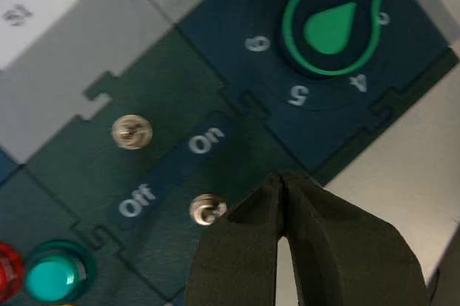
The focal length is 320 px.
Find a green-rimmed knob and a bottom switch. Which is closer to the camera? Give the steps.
Green-rimmed knob: at (335, 17), depth ≈ 13.8 cm
Bottom switch: at (208, 208), depth ≈ 16.3 cm
Depths: 13.8 < 16.3
Closer to the camera: green-rimmed knob
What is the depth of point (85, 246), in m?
0.160
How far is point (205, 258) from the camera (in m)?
0.072
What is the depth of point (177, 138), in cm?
15.8
